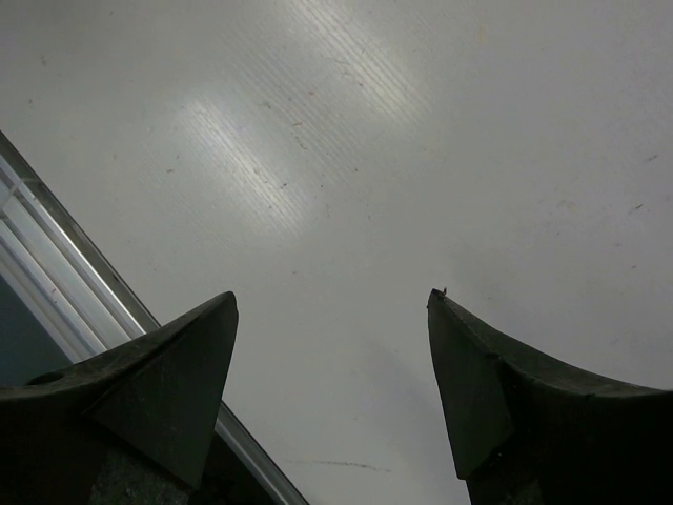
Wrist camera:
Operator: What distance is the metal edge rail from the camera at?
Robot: 16.0 inches.
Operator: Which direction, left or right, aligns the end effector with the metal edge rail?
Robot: Left.
